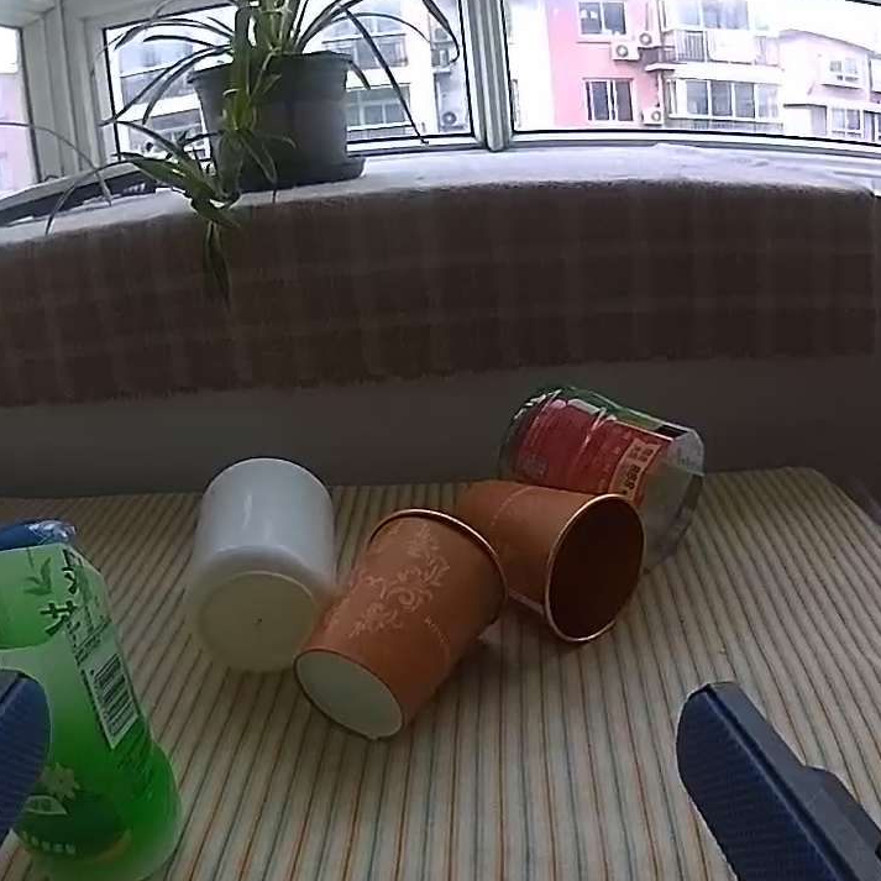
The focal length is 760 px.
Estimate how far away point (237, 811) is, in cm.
27.9
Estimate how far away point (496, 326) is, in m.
0.525
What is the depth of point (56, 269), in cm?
53.8
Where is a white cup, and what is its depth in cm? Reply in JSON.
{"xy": [261, 560], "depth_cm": 33.0}
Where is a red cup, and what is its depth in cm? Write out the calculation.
Pixel: (541, 547)
Edge pixels: (539, 615), (554, 489)
Size in the image = sqrt((554 - 539)**2 + (615 - 489)**2) = 127 px
Real size ~ 6.0 cm
Depth = focal length * real size / size in the image = 760 * 6.0 / 127 = 35.9 cm
